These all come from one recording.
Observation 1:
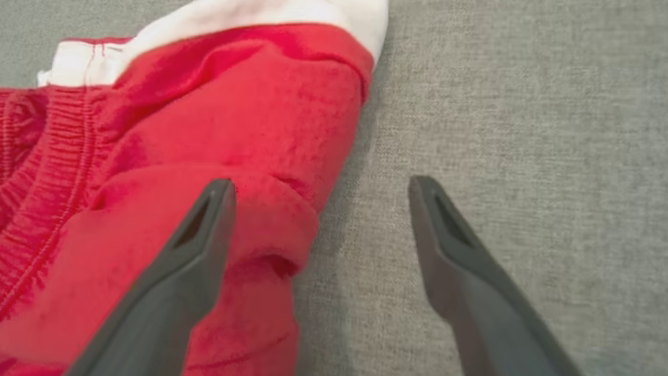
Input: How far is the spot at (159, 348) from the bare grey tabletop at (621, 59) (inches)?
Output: 6
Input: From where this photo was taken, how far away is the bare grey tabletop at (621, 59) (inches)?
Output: 5
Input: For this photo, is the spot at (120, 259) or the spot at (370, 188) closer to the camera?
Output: spot at (120, 259)
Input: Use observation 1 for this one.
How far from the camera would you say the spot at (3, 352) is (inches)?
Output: 5
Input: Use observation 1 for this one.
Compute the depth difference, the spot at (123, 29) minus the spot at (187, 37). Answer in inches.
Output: 3
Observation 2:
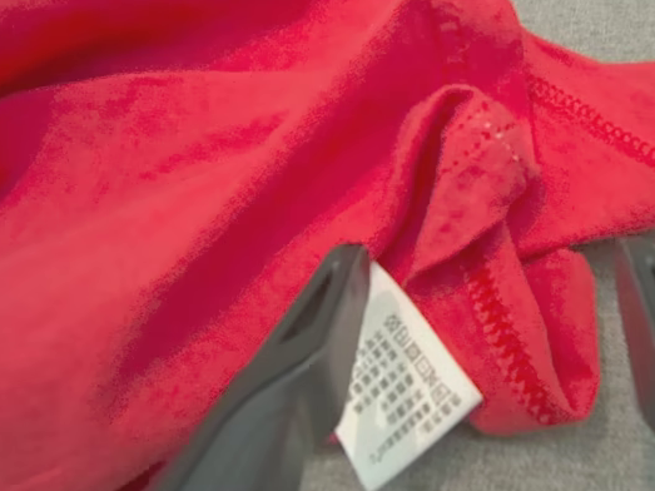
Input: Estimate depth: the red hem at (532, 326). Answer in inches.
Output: 4
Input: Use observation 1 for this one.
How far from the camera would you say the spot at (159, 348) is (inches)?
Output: 3
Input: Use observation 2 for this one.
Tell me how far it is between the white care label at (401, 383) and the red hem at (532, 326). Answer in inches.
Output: 1
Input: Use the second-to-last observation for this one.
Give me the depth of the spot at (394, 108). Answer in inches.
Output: 6
